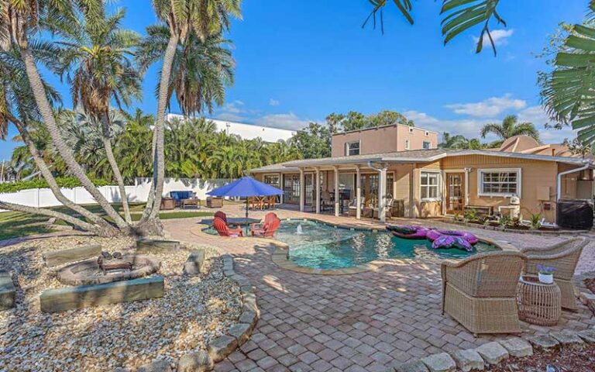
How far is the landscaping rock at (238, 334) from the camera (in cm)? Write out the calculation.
Opposite edges: (250, 324), (236, 339)
Real size ≈ 24.9 cm
Size in pixels = √((250 − 236)² + (339 − 324)²) = 21 px
Focal length ≈ 300 px
Depth = focal length × real size ÷ size in pixels = 300 × 24.9 ÷ 21 = 355.7 cm
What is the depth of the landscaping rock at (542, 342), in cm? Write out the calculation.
Opposite edges: (529, 342), (559, 342)
Real size ≈ 33.5 cm
Size in pixels = 559 − 529 = 30 px
Depth = focal length × real size ÷ size in pixels = 300 × 33.5 ÷ 30 = 335.0 cm
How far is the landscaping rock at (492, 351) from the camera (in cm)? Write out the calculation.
Opposite edges: (482, 358), (503, 346)
Real size ≈ 25.3 cm
Size in pixels = √((503 − 482)² + (358 − 346)²) = 24 px
Depth = focal length × real size ÷ size in pixels = 300 × 25.3 ÷ 24 = 316.2 cm
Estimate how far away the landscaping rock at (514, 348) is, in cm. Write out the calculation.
Opposite edges: (499, 341), (533, 353)
Real size ≈ 38.6 cm
Size in pixels = √((533 − 499)² + (353 − 341)²) = 36 px
Depth = focal length × real size ÷ size in pixels = 300 × 38.6 ÷ 36 = 321.7 cm
